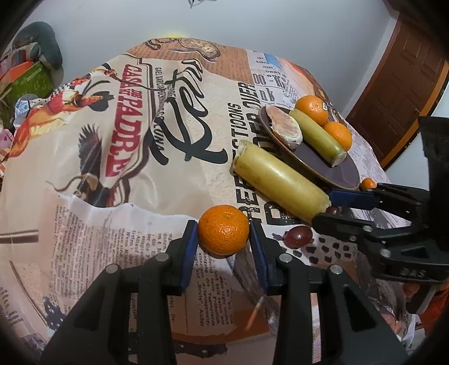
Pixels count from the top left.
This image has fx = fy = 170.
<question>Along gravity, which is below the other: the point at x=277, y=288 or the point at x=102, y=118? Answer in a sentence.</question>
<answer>Of the point at x=277, y=288 and the point at x=102, y=118, the point at x=102, y=118 is lower.</answer>
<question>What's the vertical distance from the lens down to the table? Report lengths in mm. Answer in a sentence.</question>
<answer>The lens's height over the table is 131 mm.</answer>
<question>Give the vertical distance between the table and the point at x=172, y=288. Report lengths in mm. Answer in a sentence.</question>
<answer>The point at x=172, y=288 is 49 mm above the table.</answer>
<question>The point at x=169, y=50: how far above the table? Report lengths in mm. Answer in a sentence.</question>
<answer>Relative to the table, the height of the point at x=169, y=50 is 40 mm.</answer>
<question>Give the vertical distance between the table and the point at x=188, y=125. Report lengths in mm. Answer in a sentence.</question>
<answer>The point at x=188, y=125 is 0 mm above the table.</answer>
